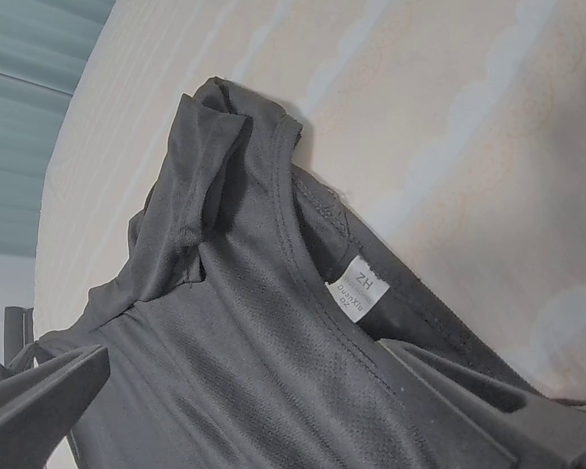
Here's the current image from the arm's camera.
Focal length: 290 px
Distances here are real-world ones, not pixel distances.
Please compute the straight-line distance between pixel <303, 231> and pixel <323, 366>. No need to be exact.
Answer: 62 mm.
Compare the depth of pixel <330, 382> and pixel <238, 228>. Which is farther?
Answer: Pixel <238, 228>.
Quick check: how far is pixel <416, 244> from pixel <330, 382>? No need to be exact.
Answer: 67 mm.
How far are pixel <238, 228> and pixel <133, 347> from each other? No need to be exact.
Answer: 175 mm.
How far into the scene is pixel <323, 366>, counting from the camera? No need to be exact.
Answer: 126 mm.
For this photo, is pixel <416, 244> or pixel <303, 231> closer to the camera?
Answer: Pixel <416, 244>.
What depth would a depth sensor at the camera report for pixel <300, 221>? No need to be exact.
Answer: 144 mm.
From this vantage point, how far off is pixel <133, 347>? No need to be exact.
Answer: 239 mm.
